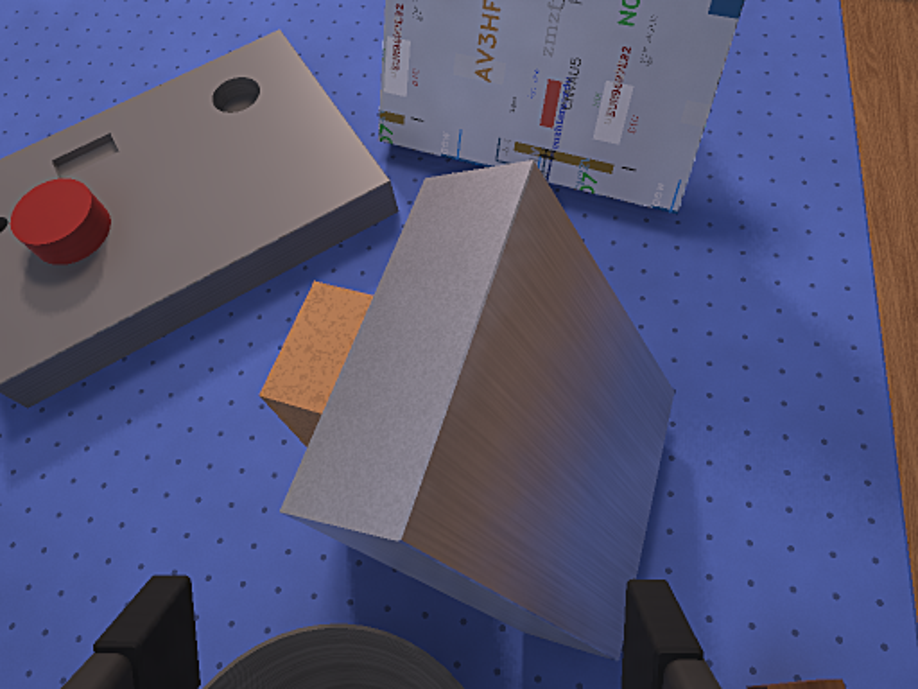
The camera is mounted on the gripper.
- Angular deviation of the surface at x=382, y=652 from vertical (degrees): 27
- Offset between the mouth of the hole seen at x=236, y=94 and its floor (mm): 12
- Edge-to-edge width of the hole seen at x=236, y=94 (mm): 27
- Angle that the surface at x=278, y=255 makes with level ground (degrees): 90
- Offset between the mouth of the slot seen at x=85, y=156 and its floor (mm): 5
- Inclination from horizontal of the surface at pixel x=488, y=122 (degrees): 58
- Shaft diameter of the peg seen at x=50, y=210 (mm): 39
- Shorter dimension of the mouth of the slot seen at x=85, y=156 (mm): 16
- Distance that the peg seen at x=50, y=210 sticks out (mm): 17
